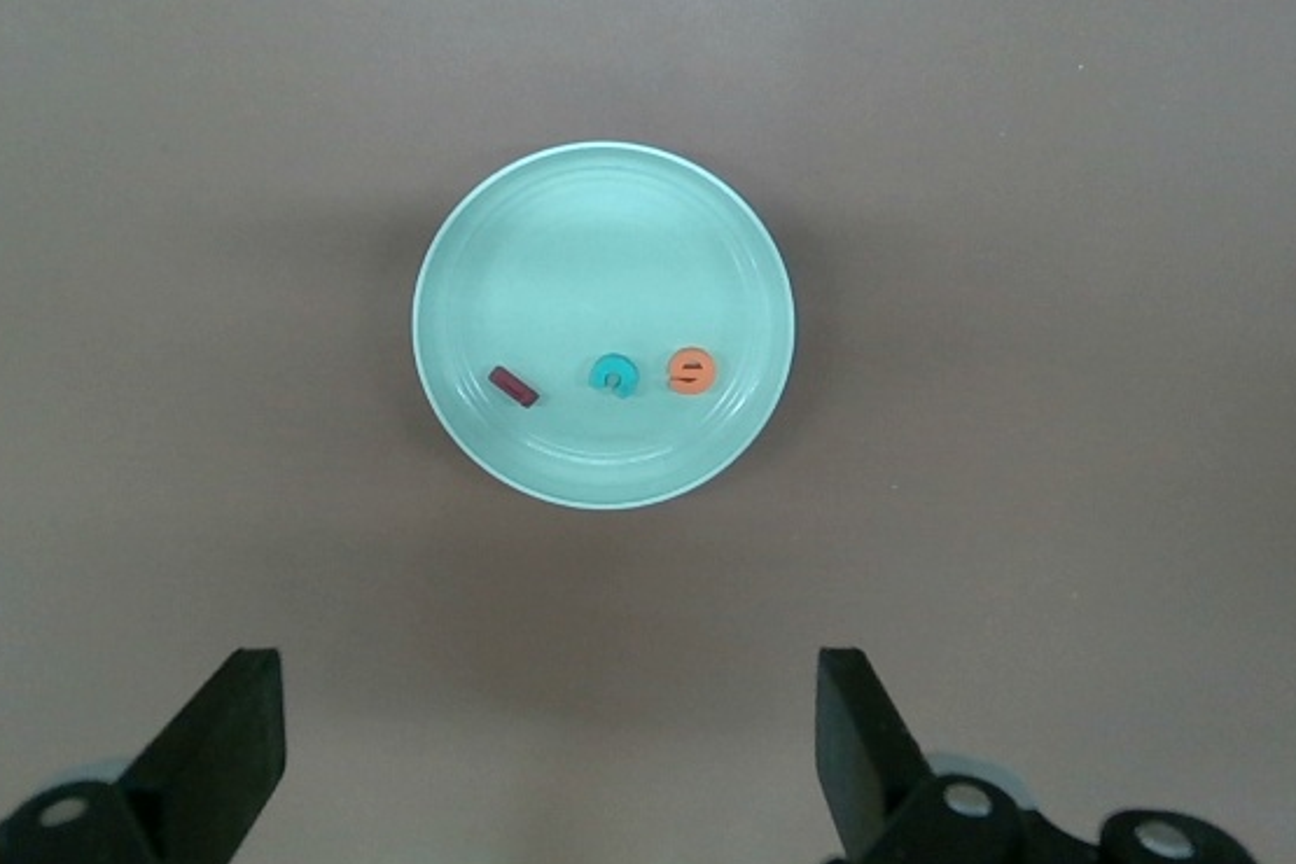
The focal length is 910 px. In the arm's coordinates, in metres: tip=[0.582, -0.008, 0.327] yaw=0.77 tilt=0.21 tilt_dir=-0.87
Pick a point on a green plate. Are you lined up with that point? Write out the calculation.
Green plate: pixel (594, 251)
Going straight down, the gripper lands at: (597, 258)
Error right in the picture ~ -0.001 m
Error up in the picture ~ 0.004 m
Picture right, in the arm's axes = (cos(yaw), sin(yaw)) = (cos(0.77), sin(0.77)) = (0.718, 0.696)
Picture up, in the arm's axes = (-sin(yaw), cos(yaw)) = (-0.696, 0.718)
Move = error right * picture right + error up * picture up = -0.001 * (0.718, 0.696) + 0.004 * (-0.696, 0.718) = (-0.004, 0.002) m
Target = tip + move = (0.582, -0.008) + (-0.004, 0.002) = (0.578, -0.006) m
Length of the move = sqrt((-0.004)**2 + 0.002**2) = 0.004 m
Lined up (within 0.02 m)? 0.004 < 0.02, so yes
